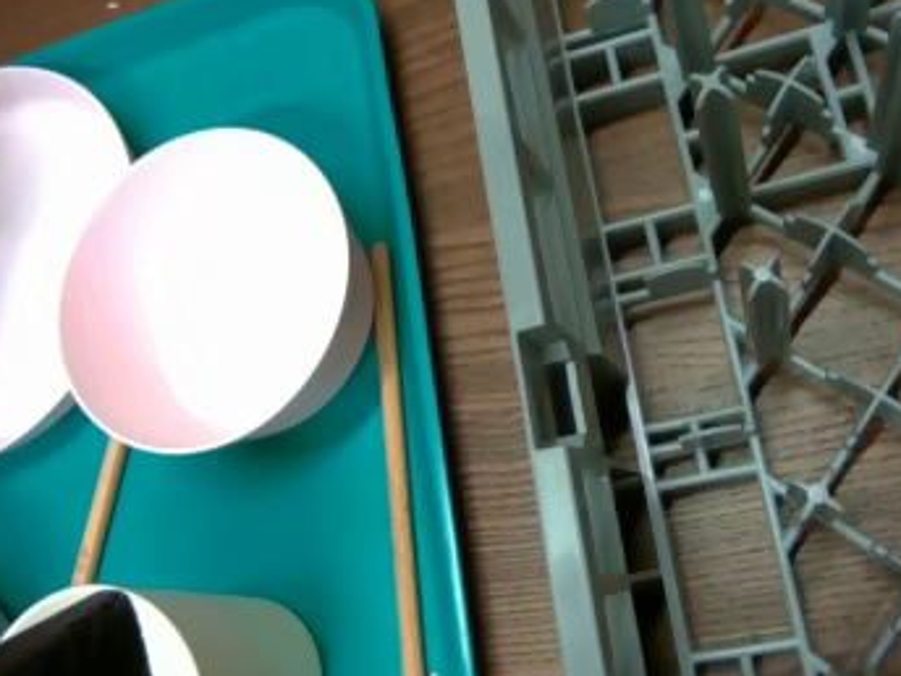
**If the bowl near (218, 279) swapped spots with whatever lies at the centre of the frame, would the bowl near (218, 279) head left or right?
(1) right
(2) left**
(1) right

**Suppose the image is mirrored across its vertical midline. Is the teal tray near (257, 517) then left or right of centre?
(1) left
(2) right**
(2) right

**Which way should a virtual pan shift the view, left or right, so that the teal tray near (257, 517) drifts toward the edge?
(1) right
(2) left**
(1) right

